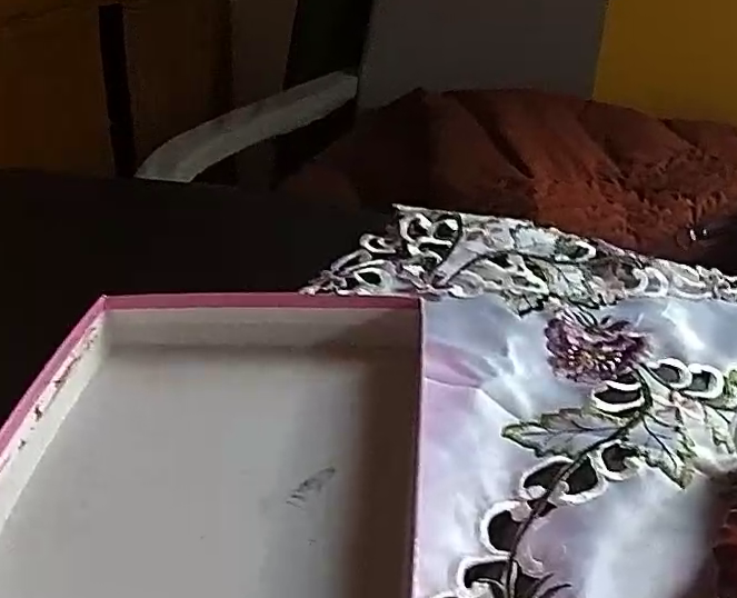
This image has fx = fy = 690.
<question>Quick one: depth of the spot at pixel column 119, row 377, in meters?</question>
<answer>Estimated at 0.352 meters.</answer>
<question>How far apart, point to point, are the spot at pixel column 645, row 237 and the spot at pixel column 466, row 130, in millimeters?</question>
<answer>Around 265 millimeters, point to point.</answer>
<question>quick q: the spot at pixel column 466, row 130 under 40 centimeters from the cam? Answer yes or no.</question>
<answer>no</answer>
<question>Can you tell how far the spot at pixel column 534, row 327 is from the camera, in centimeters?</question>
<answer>The spot at pixel column 534, row 327 sits about 38.6 centimeters away.</answer>
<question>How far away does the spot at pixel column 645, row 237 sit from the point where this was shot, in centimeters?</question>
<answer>Somewhere near 59.8 centimeters.</answer>
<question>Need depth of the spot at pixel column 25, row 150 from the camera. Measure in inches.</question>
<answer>About 41.4 inches.</answer>
